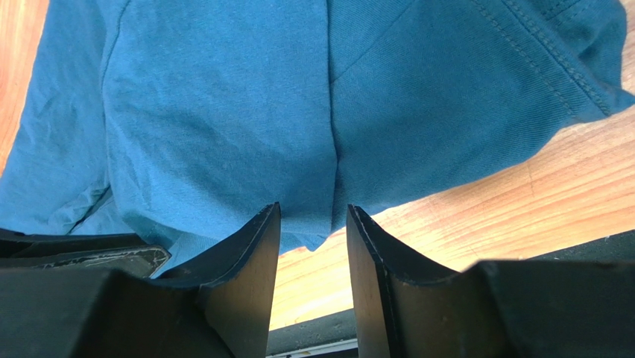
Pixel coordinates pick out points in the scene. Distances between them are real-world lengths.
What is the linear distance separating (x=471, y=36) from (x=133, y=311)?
12.6 cm

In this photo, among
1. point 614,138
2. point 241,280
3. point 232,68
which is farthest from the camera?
point 232,68

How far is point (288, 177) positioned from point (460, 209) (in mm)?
88

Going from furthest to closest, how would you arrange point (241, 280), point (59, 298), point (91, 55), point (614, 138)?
point (91, 55)
point (614, 138)
point (241, 280)
point (59, 298)

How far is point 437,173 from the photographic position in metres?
0.141

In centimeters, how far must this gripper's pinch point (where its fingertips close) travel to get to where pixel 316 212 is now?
1.3

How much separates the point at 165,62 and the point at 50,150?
191 millimetres

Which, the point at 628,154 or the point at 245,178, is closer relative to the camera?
the point at 628,154

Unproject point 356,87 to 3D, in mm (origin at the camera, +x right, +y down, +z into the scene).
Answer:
(19, -39, 139)

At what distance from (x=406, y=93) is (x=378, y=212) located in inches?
2.47

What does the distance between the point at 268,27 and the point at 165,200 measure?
10.6 centimetres

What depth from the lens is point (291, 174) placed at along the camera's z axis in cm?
16.5

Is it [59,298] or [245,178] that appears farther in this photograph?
[245,178]

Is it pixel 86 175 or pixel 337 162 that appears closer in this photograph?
pixel 337 162

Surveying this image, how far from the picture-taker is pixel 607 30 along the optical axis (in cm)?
10.5

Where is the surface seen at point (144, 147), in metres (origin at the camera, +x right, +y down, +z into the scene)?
(-0.093, -0.016, 0.177)

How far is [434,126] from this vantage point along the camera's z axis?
132 mm

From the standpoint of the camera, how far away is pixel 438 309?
0.047 m

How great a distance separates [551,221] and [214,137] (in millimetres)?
168

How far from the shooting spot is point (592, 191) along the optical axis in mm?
132

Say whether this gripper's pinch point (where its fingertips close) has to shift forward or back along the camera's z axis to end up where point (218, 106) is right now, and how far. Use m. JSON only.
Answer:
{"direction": "forward", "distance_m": 0.020}

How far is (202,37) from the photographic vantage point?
0.160 m

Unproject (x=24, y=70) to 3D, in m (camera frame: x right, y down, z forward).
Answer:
(-0.252, -0.092, 0.277)

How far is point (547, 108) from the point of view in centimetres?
11.2

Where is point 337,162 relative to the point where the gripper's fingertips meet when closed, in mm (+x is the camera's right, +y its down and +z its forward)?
(13, -24, 8)

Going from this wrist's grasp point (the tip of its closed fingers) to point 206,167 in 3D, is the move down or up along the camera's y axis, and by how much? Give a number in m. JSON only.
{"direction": "up", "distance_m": 0.023}

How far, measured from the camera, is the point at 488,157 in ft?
0.427
